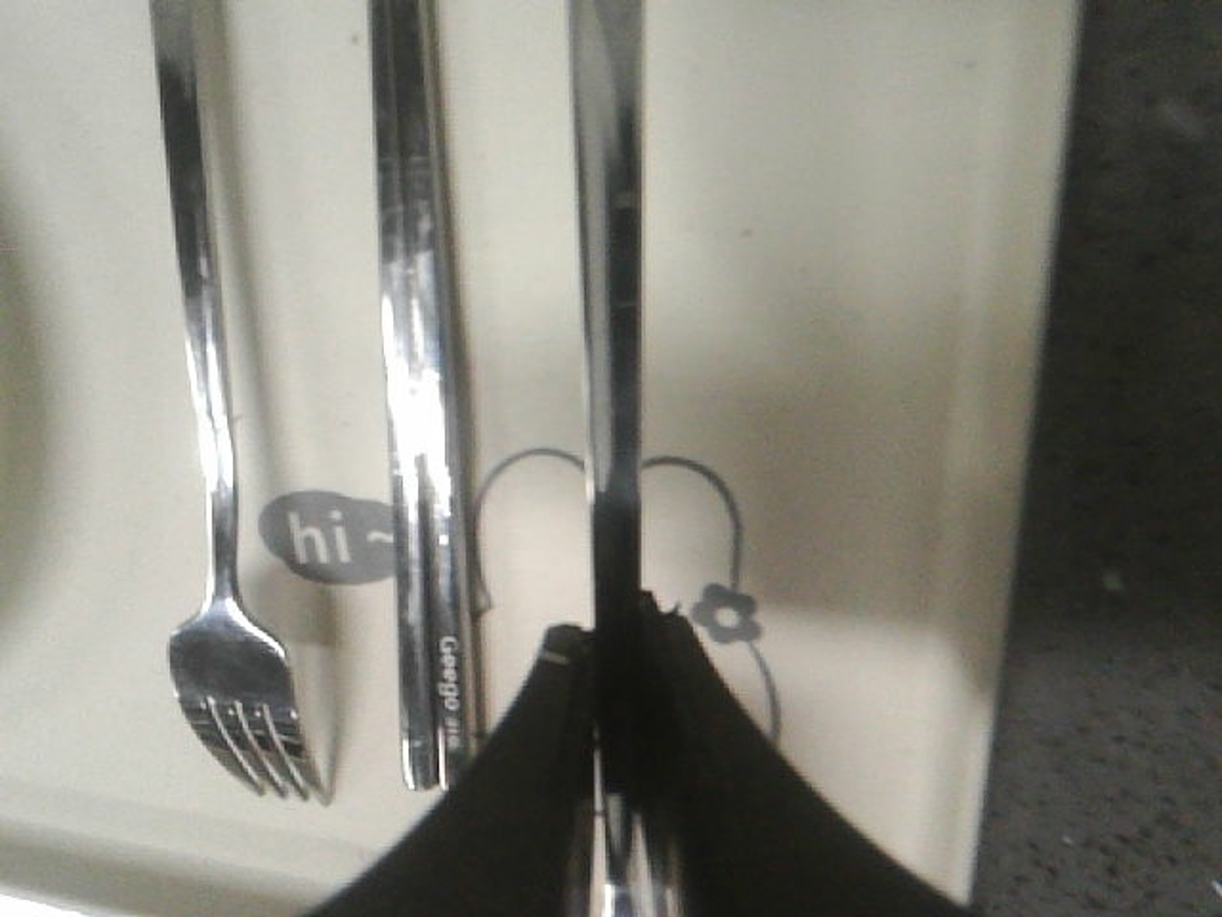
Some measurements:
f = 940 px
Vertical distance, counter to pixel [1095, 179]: 0.0 centimetres
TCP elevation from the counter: 4.9 centimetres
